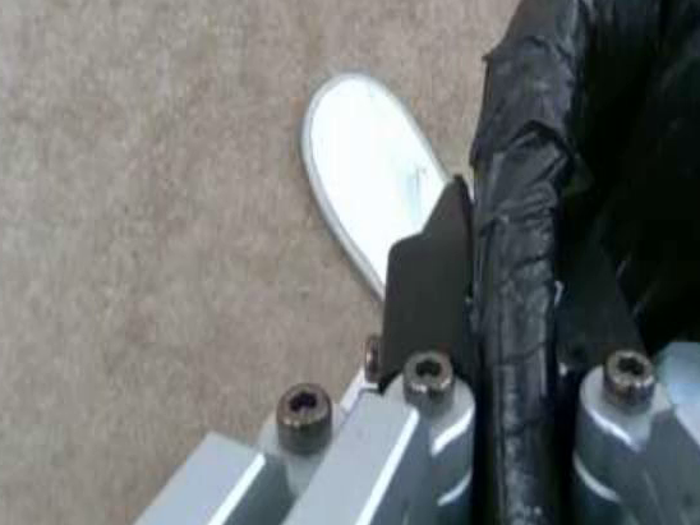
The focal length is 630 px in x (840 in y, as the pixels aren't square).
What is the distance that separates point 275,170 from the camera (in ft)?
1.78

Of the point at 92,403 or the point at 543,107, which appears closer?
the point at 543,107

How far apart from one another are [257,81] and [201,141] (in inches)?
2.78

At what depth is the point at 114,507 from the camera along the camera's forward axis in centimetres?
42.8

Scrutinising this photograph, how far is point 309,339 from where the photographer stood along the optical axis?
483 millimetres

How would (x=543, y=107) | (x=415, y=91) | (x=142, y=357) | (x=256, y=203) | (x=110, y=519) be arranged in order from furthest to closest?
1. (x=415, y=91)
2. (x=256, y=203)
3. (x=142, y=357)
4. (x=110, y=519)
5. (x=543, y=107)

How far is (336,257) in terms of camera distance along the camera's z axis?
512mm

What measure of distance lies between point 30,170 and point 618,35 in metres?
0.50

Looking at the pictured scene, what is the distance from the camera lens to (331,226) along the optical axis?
20.27 inches

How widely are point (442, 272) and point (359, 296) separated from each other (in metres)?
0.39

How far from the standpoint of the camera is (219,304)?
489 millimetres

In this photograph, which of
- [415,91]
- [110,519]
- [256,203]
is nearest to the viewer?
[110,519]

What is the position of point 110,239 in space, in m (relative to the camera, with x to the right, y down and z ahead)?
(-0.180, -0.014, 0.505)

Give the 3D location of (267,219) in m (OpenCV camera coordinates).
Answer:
(-0.065, -0.027, 0.522)

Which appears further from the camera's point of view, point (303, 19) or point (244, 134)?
point (303, 19)

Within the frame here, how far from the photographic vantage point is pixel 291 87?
0.58m

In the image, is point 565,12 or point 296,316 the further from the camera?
point 296,316

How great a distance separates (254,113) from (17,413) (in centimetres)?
25.0

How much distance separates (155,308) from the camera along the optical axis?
485 millimetres

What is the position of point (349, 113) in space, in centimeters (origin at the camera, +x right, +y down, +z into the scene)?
(0.1, -9.7, 54.1)

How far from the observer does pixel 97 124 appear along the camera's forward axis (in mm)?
547

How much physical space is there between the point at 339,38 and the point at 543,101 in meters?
0.53

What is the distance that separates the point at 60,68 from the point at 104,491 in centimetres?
28.6
